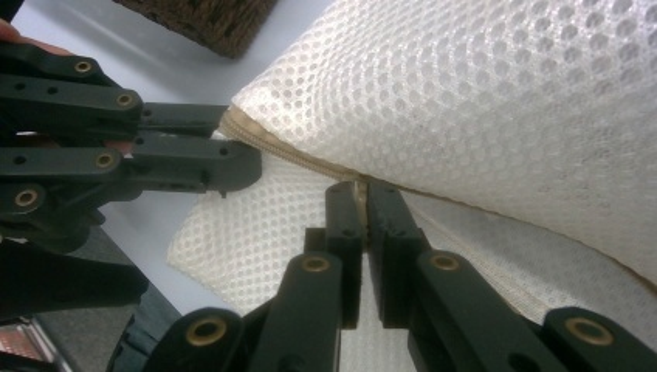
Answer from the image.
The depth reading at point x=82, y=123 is five inches.
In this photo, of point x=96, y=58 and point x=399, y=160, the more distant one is point x=96, y=58.
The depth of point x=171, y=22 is seven inches.
